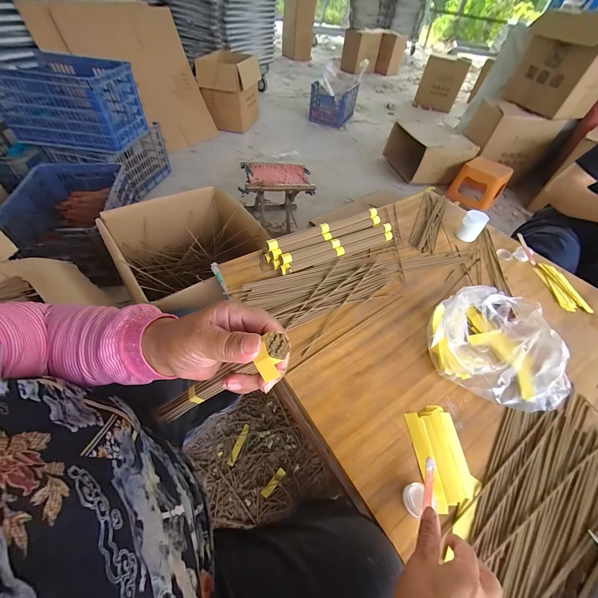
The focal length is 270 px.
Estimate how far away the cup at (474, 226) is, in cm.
71.4
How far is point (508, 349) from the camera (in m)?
0.420
